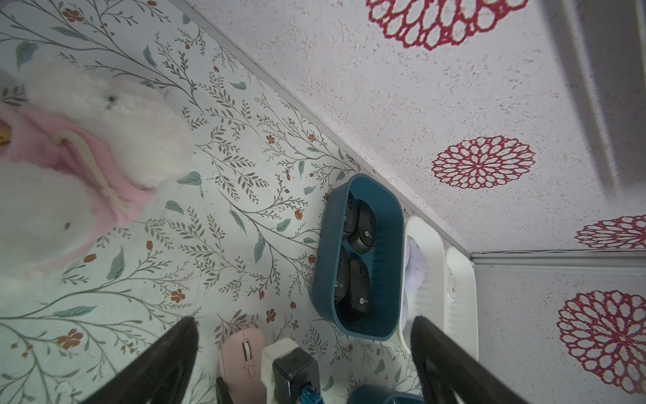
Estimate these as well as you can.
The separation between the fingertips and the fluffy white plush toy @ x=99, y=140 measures 193mm.
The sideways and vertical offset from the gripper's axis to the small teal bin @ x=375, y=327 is 116mm right and 264mm down.
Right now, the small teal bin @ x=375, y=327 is 343mm from the gripper tips.
